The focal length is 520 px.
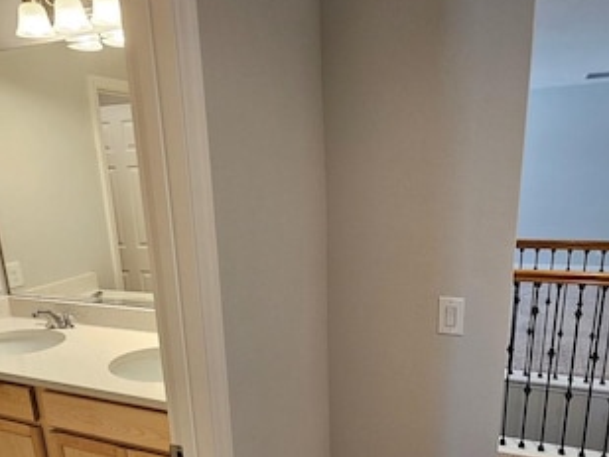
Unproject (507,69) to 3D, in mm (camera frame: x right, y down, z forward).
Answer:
(528, -394, 1449)

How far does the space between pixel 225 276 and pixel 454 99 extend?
81 cm

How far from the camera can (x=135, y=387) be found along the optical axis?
1551 millimetres

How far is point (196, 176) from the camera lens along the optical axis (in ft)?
3.51

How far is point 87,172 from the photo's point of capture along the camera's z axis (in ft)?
7.48

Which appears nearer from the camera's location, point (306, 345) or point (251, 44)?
point (251, 44)

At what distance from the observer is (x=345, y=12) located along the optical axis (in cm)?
159

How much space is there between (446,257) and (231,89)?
2.57 feet

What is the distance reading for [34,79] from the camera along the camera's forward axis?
227cm

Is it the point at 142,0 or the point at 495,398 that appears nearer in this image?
the point at 142,0

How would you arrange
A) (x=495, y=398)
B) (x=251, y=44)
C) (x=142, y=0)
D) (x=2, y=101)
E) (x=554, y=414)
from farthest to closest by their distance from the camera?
1. (x=554, y=414)
2. (x=2, y=101)
3. (x=495, y=398)
4. (x=251, y=44)
5. (x=142, y=0)

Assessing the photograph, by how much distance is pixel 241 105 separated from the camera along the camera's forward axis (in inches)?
48.7

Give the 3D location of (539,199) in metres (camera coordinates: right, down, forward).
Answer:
(3.10, -0.31, 7.06)

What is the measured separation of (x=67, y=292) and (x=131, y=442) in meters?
1.05

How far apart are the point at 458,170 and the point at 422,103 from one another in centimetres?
21

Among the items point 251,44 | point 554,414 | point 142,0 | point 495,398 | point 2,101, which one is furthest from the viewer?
point 554,414

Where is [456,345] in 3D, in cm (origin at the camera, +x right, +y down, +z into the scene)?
(47, 37, 157)

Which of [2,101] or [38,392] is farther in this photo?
[2,101]

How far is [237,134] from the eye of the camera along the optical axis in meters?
1.22

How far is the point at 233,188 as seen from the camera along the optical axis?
120 cm

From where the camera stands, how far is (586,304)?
246 inches

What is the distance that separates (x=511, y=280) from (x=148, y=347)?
130 cm

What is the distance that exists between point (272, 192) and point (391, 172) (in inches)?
16.4
